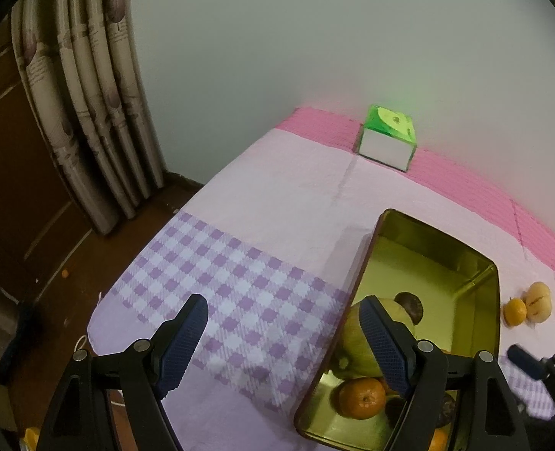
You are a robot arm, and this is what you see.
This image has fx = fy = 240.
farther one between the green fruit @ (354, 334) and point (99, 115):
point (99, 115)
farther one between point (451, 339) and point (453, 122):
point (453, 122)
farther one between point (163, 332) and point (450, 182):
point (450, 182)
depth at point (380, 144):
35cm
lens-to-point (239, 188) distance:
32cm
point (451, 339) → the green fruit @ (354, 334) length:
15cm
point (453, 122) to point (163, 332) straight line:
55cm
